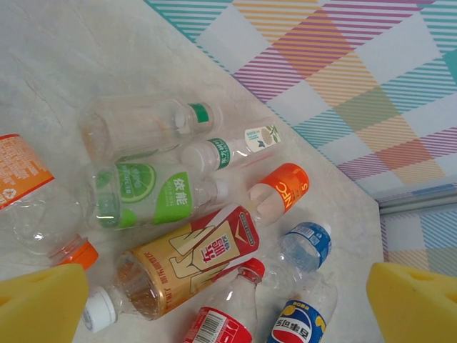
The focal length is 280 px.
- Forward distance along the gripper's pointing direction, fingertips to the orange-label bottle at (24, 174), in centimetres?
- around 10.2 cm
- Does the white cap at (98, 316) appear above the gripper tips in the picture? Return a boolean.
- false
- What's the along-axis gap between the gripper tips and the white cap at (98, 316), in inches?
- around 2.8 in
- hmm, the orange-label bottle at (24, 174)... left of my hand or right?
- left
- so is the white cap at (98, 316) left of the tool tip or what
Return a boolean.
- true
